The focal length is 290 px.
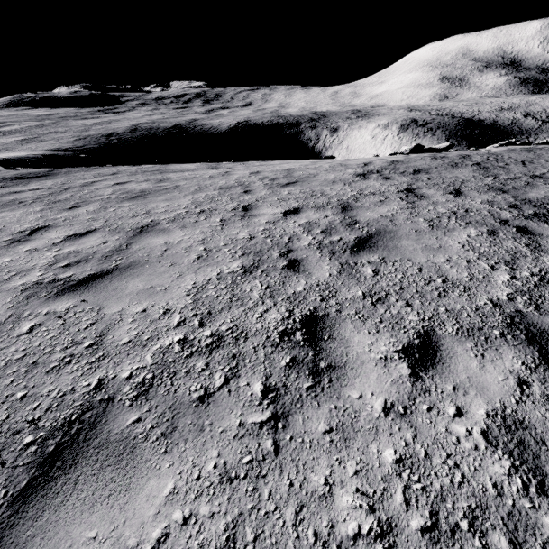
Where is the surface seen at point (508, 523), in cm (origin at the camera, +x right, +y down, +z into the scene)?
(131, 139, 161)

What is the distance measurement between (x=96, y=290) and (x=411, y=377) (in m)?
3.74

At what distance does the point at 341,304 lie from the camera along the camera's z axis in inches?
131

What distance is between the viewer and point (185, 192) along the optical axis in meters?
7.67

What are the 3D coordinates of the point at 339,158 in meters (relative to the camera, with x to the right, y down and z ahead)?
(17.43, -31.27, 77.47)

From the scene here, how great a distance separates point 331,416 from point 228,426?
0.77m

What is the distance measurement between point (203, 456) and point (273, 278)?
7.53ft

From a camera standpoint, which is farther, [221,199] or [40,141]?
[40,141]

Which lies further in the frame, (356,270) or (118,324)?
(356,270)

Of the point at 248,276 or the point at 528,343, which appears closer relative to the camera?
the point at 528,343

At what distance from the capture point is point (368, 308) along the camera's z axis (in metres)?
3.25

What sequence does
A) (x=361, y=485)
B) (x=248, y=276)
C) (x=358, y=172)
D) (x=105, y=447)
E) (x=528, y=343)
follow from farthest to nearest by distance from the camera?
(x=358, y=172) → (x=248, y=276) → (x=528, y=343) → (x=105, y=447) → (x=361, y=485)

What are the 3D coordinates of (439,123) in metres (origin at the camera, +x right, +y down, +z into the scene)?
(41.60, -38.00, 72.75)

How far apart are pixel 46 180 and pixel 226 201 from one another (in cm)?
712

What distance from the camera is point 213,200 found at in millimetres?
6986

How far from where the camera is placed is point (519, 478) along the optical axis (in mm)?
1797

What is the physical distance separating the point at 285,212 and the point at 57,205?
5.59m

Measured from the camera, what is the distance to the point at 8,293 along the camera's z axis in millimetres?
3729

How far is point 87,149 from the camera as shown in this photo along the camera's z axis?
228ft

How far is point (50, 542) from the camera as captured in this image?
5.23 feet

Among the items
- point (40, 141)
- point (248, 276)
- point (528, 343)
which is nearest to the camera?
point (528, 343)

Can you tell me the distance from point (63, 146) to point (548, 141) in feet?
290

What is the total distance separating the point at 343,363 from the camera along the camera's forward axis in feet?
8.52
